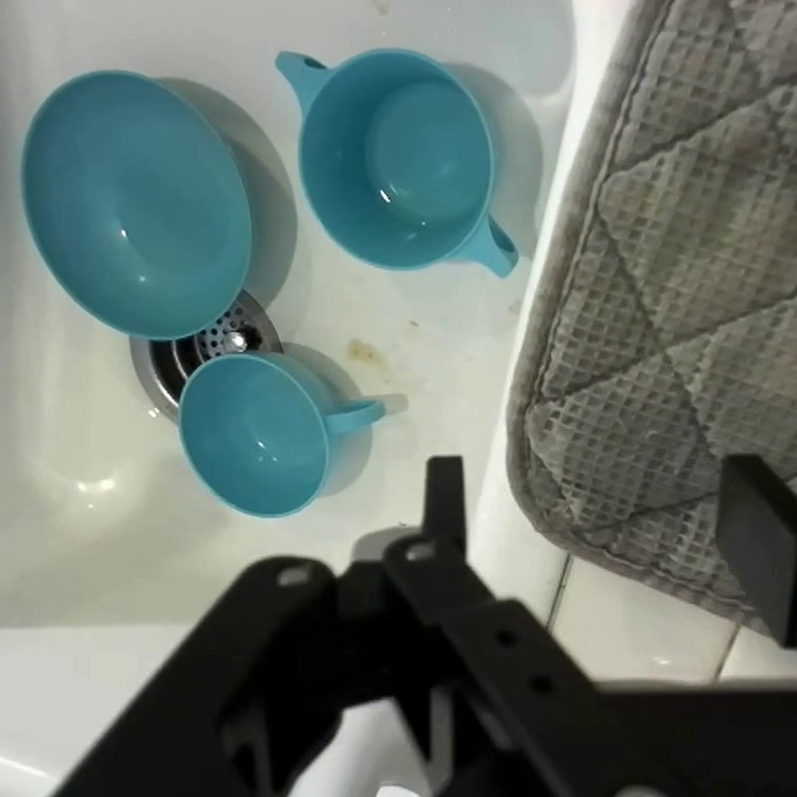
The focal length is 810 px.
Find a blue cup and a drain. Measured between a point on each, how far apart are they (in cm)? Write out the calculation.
Blue cup: at (393, 145), depth: about 41.2 cm
Drain: at (166, 361), depth: about 51.8 cm
Gap across the image: about 18.4 cm
Depth gap = 51.8 - 41.2 = 10.6 cm
Distance = sqrt(gap across the image^2 + depth gap^2) = sqrt(18.4^2 + 10.6^2) = 21.2 cm
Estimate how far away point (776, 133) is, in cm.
19.3
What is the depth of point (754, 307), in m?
0.208
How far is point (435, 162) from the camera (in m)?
0.409
